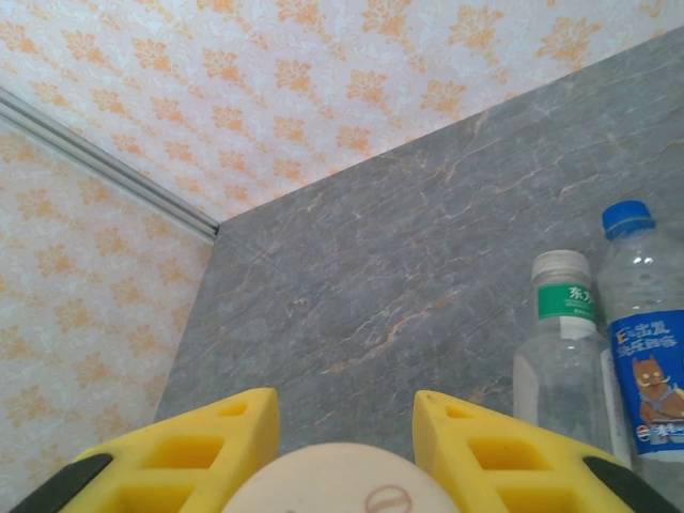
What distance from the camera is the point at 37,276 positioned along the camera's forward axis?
650 millimetres

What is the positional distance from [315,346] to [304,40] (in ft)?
1.181

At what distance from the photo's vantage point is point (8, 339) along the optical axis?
60.8cm

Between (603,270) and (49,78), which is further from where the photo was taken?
(49,78)

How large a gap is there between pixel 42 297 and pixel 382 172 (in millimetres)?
561

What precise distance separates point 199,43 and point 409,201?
324 millimetres

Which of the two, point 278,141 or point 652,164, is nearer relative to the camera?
point 652,164

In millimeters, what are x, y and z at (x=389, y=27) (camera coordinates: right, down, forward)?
(47, -244, 448)

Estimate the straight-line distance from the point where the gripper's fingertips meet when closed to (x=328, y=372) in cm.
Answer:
39.2

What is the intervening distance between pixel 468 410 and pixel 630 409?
222mm

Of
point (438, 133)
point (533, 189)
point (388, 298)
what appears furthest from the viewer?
point (438, 133)

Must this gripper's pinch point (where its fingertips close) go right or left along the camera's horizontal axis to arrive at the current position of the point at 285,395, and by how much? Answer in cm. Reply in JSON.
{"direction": "left", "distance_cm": 7.2}

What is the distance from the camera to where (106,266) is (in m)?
0.729

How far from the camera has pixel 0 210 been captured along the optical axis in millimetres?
629

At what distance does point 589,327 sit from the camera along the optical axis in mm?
284

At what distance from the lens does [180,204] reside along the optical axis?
2.725ft

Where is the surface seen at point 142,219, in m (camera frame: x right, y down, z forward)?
(-0.389, -0.064, 0.793)

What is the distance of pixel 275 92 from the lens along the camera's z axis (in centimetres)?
55.4

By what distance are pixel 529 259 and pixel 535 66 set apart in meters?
0.227

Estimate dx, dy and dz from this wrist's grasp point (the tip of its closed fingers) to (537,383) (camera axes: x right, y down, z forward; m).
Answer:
(0.123, 0.049, 0.175)

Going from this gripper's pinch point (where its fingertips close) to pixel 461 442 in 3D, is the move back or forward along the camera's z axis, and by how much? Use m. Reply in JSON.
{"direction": "back", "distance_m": 0.026}

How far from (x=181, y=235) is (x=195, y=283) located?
10.2 centimetres

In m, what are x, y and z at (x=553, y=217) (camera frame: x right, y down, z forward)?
(0.190, -0.033, 0.383)

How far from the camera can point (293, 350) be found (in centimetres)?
52.7

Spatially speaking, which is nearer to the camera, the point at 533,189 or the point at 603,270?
the point at 603,270

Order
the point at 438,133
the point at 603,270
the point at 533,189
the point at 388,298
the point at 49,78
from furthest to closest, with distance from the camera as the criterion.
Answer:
the point at 49,78
the point at 438,133
the point at 388,298
the point at 533,189
the point at 603,270

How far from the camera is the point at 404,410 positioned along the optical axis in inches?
15.29
